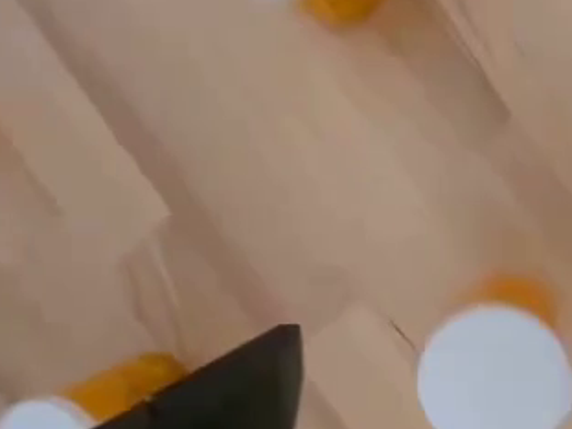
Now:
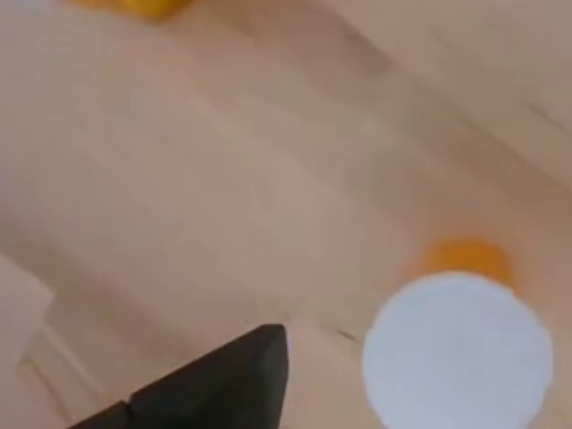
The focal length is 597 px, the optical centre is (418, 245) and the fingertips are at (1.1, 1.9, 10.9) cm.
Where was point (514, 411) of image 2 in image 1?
out of view
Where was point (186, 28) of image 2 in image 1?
[355, 40]
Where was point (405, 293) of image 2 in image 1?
[467, 315]
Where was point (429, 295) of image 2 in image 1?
[486, 322]
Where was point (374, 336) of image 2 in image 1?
[432, 346]
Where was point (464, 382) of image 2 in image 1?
[499, 396]
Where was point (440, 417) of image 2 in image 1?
[471, 418]
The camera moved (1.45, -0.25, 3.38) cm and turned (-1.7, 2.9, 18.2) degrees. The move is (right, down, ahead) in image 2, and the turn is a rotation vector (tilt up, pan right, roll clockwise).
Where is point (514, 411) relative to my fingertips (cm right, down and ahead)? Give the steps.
In image 1: out of view, so can't triangulate
Estimated depth ≈ 14.1 cm
Right of the camera = (x − centre x) × depth ÷ focal length = (514 − 418) × 14.1 ÷ 597 = 2.3 cm
Down from the camera = (y − centre y) × depth ÷ focal length = (411 − 245) × 14.1 ÷ 597 = 3.9 cm
From the fingertips = (right, down, depth) − fingertips = (2.3, 3.9, 14.1) − (1.1, 1.9, 10.9) = (1.2, 2.0, 3.2) cm
Would the fingertips close on that exact spot? no
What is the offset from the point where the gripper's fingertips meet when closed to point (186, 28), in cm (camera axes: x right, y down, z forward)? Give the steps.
In image 1: (355, 40)
Lens distortion: small
With the camera's turn undone = (355, 40) rotated by (1.7, -2.9, -18.2) degrees = (259, 54)
Shift in x = 259 − 186 = 73 px
Pixels from centre = 259 − 418 = -159 px
Depth = (focal length × move right − pixels from centre × move ahead) ÷ shift = (597 × 1.45 − (-159) × 3.38) ÷ 73 = (865.65 − (-537.42)) ÷ 73 = 1403.07 ÷ 73 = 19.2 cm
Right of the camera = (x − centre x) × depth ÷ focal length = (186 − 418) × 19.2 ÷ 597 = -7.5 cm
Down from the camera = (y − centre y) × depth ÷ focal length = (28 − 245) × 19.2 ÷ 597 = -7.0 cm
From the fingertips = (right, down, depth) − fingertips = (-7.5, -7.0, 19.2) − (1.1, 1.9, 10.9) = (-8.6, -8.9, 8.3) cm
Would the fingertips close on that exact spot? no
